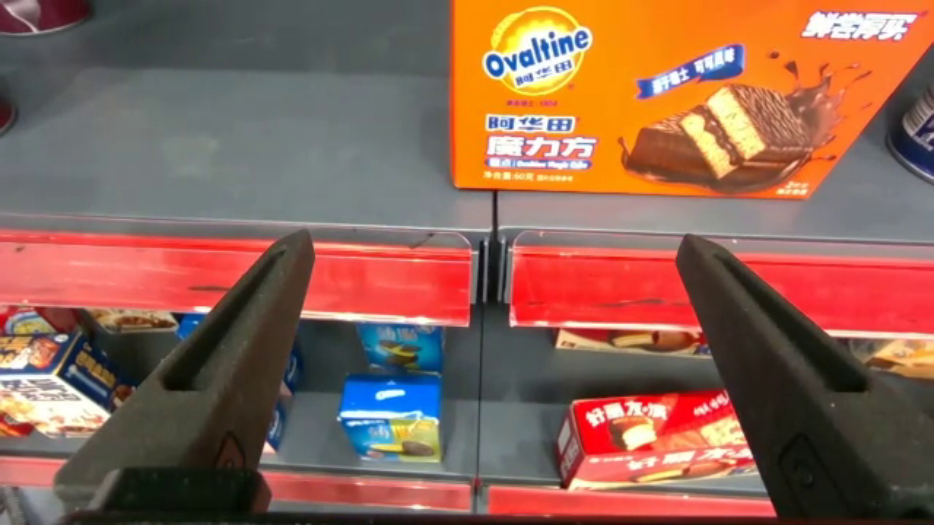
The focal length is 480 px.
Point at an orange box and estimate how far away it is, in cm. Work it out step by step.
Position in the image: (623, 96)
Endpoints: (451, 99), (885, 99)
Apparent size = 885 - 451 = 434 px
Actual size ≈ 17.3 cm
Depth = focal length · actual size / apparent size = 480 · 17.3 / 434 = 19.1 cm
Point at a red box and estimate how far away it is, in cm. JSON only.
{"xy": [637, 439], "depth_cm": 45.6}
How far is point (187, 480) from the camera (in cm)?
6.1
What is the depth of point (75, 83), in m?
0.309
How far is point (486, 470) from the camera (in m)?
0.539
